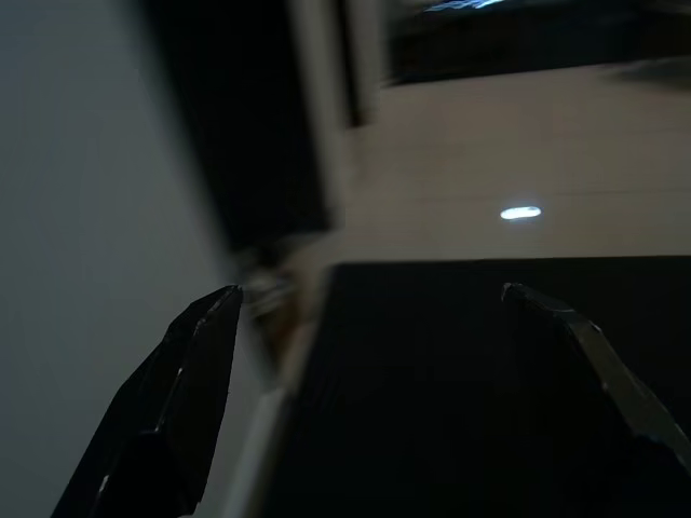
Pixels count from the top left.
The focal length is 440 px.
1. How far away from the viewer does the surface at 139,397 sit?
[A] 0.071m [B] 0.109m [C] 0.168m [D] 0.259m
A
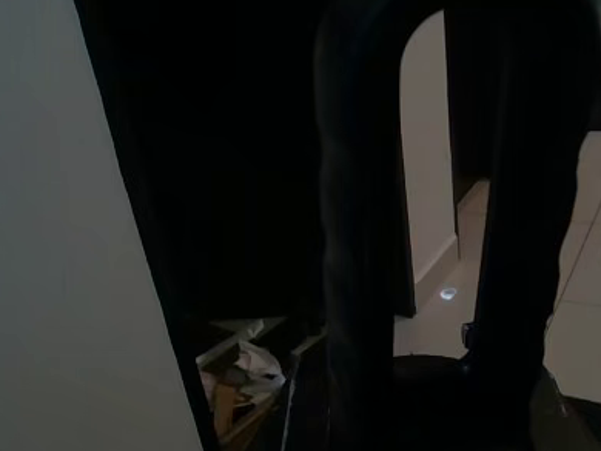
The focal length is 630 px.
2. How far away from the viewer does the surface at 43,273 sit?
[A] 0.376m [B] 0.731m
B
